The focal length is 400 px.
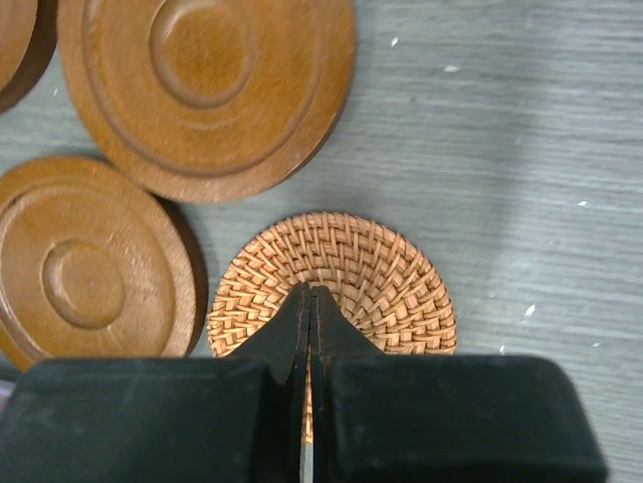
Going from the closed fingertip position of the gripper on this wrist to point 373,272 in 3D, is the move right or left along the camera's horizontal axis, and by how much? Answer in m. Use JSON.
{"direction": "right", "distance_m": 0.023}

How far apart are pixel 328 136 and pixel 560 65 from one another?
0.260 feet

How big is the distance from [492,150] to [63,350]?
196mm

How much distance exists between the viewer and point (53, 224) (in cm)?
16.3

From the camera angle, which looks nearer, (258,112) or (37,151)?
(258,112)

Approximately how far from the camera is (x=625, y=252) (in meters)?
0.135

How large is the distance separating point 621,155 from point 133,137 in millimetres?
171

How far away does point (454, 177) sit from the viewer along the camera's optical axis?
140 millimetres

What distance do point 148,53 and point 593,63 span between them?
0.497 ft

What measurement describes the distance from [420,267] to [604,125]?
0.249 ft

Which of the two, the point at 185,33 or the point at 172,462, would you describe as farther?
the point at 185,33

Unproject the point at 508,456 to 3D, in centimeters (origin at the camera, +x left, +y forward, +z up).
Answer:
(-1.5, 3.0, -1.6)

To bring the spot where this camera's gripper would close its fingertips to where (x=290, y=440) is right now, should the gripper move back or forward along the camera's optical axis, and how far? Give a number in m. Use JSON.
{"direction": "back", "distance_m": 0.088}

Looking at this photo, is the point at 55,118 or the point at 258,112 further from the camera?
the point at 55,118

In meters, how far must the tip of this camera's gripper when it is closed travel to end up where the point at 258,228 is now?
0.033

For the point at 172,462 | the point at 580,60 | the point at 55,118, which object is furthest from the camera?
the point at 55,118

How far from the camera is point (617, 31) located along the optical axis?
4.85 inches

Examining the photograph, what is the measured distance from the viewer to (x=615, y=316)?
140 mm

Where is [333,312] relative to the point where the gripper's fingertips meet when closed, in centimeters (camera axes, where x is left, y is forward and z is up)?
(-0.7, -3.8, -0.1)

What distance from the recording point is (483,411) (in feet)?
0.105

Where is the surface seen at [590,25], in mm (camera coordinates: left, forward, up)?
(-87, 124, 70)

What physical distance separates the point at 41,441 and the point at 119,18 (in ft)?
0.504

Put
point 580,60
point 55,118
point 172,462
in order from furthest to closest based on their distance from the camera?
point 55,118, point 580,60, point 172,462

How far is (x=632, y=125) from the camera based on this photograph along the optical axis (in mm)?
127

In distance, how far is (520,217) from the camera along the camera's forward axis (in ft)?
0.456

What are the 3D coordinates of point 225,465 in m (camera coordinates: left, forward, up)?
(0.007, 0.031, -0.018)

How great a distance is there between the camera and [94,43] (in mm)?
143
